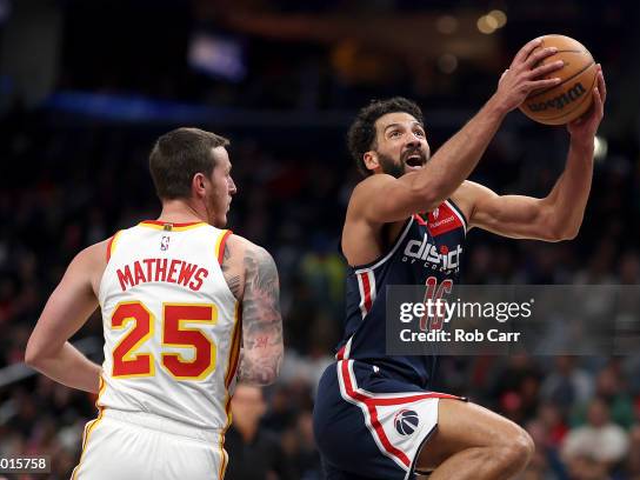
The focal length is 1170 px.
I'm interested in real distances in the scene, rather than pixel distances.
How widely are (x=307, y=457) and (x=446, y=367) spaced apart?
7.50 ft

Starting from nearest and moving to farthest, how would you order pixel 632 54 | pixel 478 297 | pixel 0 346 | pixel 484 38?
pixel 478 297
pixel 0 346
pixel 632 54
pixel 484 38

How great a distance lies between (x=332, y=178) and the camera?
17547 mm

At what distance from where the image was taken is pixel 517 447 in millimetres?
4640

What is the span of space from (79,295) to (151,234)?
38cm

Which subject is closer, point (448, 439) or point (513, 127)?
point (448, 439)

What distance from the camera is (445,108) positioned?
61.0ft

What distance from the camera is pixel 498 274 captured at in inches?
536

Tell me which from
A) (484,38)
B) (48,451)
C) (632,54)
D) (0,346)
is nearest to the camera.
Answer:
(48,451)

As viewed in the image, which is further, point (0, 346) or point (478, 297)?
point (0, 346)

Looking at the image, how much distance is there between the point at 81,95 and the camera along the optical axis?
22.5 m

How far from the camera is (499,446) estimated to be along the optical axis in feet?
15.2

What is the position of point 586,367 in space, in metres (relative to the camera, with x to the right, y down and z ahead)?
(2.75, 1.32, 12.07)

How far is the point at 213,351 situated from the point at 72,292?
2.08 feet

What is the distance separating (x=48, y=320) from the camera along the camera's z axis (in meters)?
4.55

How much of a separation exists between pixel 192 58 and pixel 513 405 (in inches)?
566

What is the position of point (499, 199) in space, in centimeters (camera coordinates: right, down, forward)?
(86, -19, 559)

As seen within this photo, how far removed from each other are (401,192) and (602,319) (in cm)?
764

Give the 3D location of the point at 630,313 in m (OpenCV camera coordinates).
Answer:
(2.97, 0.70, 11.22)

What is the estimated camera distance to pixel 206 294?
14.1 ft

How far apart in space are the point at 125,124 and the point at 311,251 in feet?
19.0

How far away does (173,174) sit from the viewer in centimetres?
455

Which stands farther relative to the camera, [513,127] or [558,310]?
[513,127]
